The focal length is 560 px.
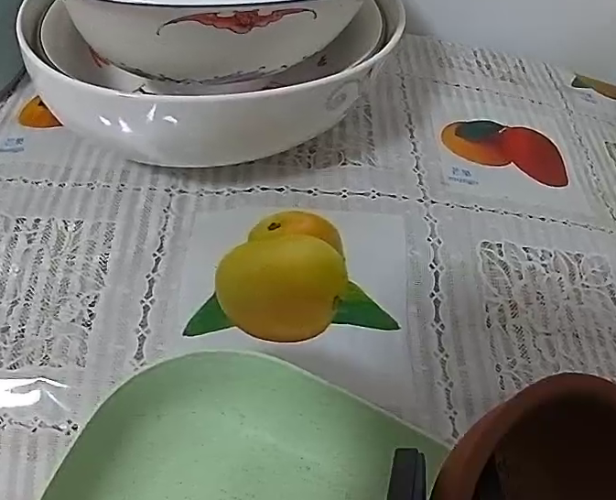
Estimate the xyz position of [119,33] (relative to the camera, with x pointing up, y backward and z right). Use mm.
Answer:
(88, -209, -80)

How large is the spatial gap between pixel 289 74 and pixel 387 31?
0.175 feet

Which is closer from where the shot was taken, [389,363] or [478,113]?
[389,363]

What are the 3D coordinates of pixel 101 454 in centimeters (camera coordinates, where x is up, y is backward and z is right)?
(-5.9, -15.7, -6.6)

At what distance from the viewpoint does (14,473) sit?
0.175 m

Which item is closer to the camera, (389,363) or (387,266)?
(389,363)

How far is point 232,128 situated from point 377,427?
0.127 m

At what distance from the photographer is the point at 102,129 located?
219mm

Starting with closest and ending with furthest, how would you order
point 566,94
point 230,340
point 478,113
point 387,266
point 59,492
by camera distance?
point 59,492
point 230,340
point 387,266
point 478,113
point 566,94

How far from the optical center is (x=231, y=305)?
0.734 ft

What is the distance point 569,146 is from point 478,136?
70 mm

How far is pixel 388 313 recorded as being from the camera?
235 mm

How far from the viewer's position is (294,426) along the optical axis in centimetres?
17.4

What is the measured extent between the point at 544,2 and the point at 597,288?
0.787 feet

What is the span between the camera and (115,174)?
0.875 ft

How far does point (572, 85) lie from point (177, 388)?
14.51 inches

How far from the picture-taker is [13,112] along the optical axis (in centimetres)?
28.7

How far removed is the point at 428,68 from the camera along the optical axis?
364 mm

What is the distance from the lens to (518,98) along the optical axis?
0.360 metres

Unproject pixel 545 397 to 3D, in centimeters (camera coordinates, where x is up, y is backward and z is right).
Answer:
(-3.0, -10.5, 4.8)

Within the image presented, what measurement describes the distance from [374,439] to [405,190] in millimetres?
147

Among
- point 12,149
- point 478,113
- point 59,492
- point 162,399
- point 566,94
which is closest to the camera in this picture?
point 59,492

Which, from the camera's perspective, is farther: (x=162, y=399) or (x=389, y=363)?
(x=389, y=363)
